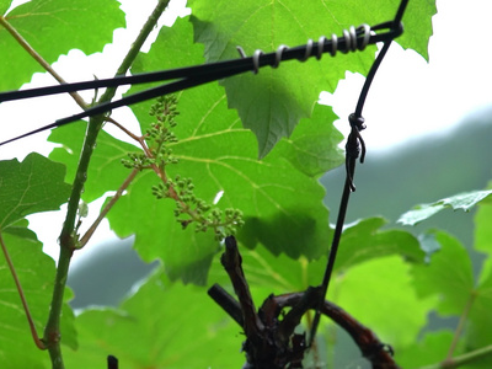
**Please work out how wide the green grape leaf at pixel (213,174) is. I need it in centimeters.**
Around 13.6 cm across.

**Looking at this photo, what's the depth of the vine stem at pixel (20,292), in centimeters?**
Roughly 52.6 cm from the viewpoint.

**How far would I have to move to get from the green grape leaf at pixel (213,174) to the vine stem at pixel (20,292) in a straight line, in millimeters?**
roughly 123 mm

